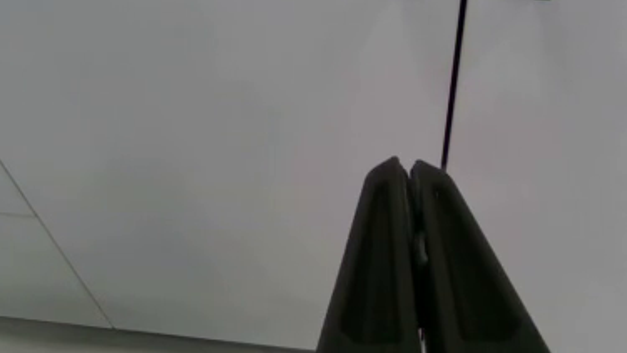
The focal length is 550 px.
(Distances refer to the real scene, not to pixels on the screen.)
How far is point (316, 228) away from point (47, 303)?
40.4 centimetres

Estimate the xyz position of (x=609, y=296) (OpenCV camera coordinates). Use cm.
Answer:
(28.1, 11.5, 48.6)

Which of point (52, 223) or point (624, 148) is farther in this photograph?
point (52, 223)

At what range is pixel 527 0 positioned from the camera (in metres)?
0.290

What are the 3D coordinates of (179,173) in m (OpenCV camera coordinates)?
(-0.108, -0.002, 0.462)

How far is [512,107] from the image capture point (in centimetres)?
34.5

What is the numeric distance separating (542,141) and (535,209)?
0.076 metres

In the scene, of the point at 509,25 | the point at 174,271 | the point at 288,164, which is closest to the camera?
the point at 509,25

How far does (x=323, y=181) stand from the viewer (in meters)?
0.442

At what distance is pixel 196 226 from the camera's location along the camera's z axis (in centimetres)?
51.8

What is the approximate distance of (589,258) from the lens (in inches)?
17.62

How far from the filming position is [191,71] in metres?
0.374

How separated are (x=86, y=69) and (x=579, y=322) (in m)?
0.499

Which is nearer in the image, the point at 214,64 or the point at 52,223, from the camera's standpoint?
the point at 214,64

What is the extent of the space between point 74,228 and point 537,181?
430 millimetres

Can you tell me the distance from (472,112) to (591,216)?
0.145 meters

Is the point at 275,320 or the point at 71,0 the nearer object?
the point at 71,0

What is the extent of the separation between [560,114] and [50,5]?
32.7cm

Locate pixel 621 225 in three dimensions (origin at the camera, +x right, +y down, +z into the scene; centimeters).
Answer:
(24.6, 3.9, 41.0)

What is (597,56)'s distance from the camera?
306 millimetres

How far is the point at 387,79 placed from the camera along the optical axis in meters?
0.352

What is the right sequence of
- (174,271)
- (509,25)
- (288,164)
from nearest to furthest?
(509,25)
(288,164)
(174,271)

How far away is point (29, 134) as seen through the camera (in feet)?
1.490
